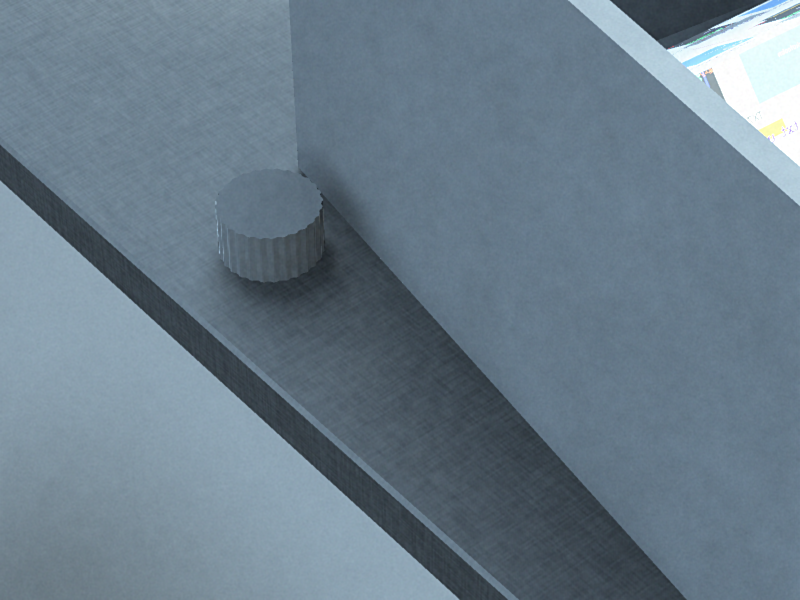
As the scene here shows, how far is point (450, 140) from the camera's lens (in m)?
0.916

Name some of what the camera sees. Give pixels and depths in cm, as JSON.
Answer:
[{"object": "cap", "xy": [270, 225], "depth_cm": 100.5}]

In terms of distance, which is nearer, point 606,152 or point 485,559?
point 606,152

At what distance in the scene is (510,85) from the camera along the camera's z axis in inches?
33.59

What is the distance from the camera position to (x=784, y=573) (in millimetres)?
807

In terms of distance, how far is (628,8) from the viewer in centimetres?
111.0

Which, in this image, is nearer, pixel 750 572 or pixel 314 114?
pixel 750 572

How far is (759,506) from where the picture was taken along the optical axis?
80.5cm

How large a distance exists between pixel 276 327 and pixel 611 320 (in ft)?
0.634

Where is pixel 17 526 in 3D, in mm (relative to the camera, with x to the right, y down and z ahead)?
(-297, 176, 1810)

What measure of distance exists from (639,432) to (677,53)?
164 millimetres

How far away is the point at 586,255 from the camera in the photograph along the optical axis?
85.0cm

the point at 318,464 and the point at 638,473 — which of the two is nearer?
the point at 638,473

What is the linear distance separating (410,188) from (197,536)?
877 millimetres

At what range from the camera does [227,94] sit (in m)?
1.113

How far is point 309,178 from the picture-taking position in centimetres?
106.6

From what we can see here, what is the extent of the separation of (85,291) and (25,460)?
7.89 inches

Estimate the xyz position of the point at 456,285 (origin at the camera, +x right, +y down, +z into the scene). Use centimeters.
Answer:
(2.3, -0.6, 96.4)
